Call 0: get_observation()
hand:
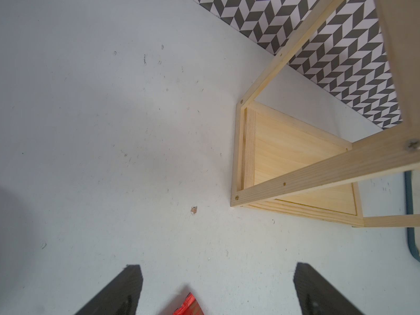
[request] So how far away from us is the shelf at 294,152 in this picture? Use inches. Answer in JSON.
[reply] {"result_in": 13.7}
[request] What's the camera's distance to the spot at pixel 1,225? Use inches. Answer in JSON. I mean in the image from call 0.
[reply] {"result_in": 6.8}
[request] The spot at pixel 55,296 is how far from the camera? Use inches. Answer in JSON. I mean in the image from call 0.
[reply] {"result_in": 6.7}
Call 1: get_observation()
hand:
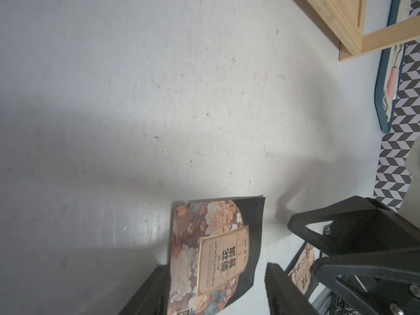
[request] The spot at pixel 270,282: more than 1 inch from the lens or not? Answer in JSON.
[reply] {"result": true}
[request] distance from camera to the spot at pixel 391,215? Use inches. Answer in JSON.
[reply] {"result_in": 6.2}
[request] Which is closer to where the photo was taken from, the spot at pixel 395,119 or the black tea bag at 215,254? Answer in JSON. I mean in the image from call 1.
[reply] {"result": "black tea bag at 215,254"}
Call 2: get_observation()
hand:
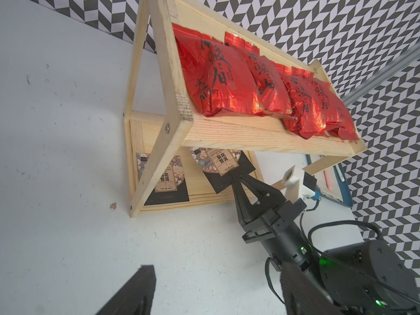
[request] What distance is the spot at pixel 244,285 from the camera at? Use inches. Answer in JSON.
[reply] {"result_in": 12.6}
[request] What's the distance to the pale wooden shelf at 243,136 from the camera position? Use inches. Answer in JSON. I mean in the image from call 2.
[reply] {"result_in": 6.3}
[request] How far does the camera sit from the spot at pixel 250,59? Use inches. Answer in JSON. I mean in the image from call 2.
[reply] {"result_in": 6.8}
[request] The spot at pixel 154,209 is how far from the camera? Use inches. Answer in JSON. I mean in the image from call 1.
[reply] {"result_in": 3.6}
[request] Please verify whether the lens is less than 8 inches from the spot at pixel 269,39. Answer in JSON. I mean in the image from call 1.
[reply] {"result": true}
